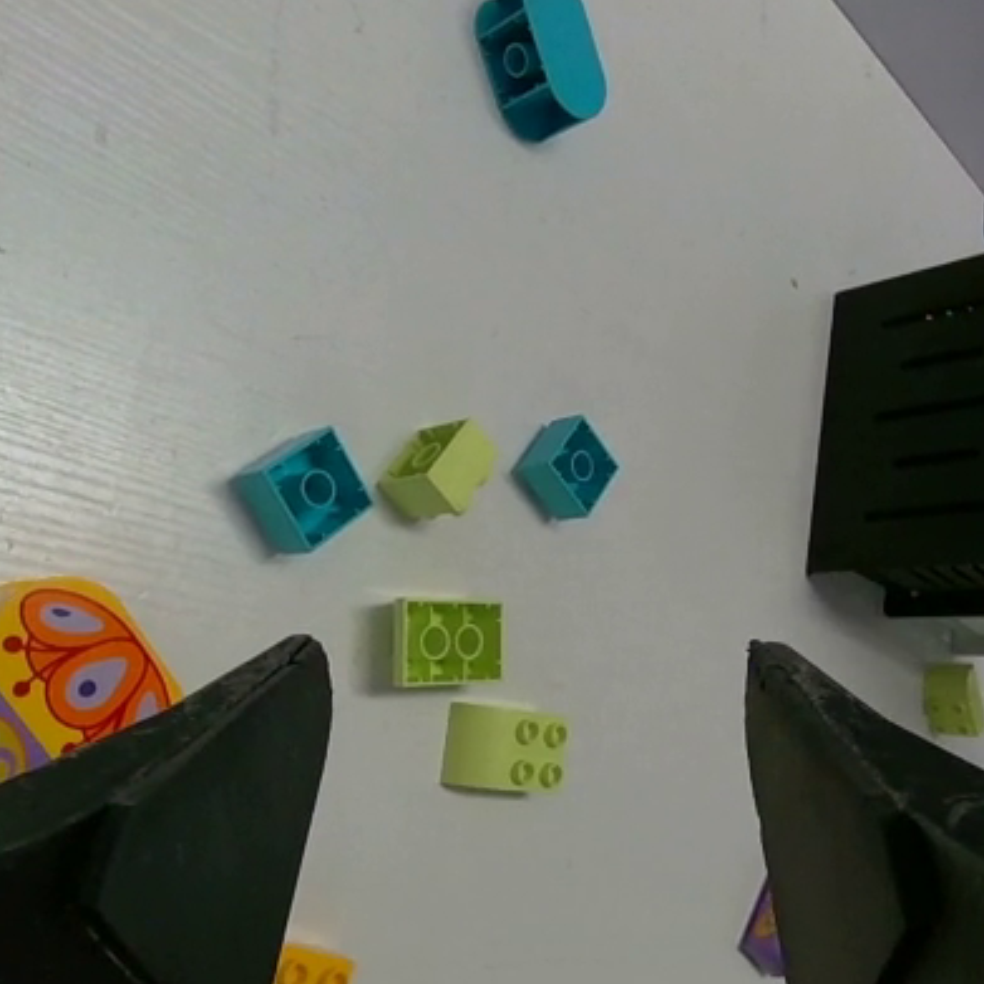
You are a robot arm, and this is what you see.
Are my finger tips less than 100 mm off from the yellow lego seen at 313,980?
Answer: No.
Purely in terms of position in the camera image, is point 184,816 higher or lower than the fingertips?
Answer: Lower.
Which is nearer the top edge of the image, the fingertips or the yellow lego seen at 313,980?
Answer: The fingertips.
